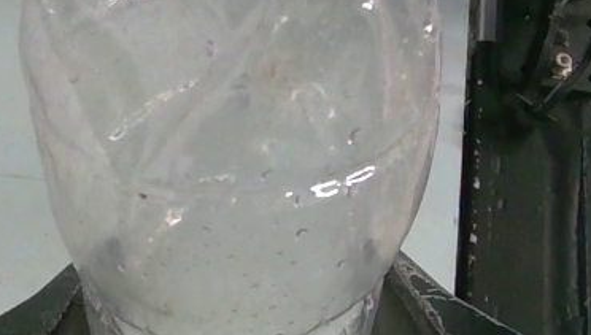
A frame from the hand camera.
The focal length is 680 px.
**Question:** Report the depth difference of point <486, 3> with respect to point <5, 172>.
**Answer:** I'd say 0.059 meters.

**Question:** I'd like the distance from the camera to point <483, 59>.
**Answer:** Roughly 0.427 meters from the viewpoint.

**Question:** how much further is point <540, 178> than point <53, 334> from the cam
**Answer:** About 0.297 meters.

**Question:** Depth estimate for point <536, 27>, please.
**Answer:** About 0.423 meters.

**Question:** What's the z-distance of point <494, 270> from the camera?
**Answer:** The depth is 0.369 meters.

**Question:** How far are point <536, 27> and point <494, 270> from each other?
**Answer:** That's roughly 0.156 meters.

**Question:** Taking depth into account, what's the distance between point <53, 334> and point <483, 59>?
**Answer:** About 0.375 meters, straight-line.

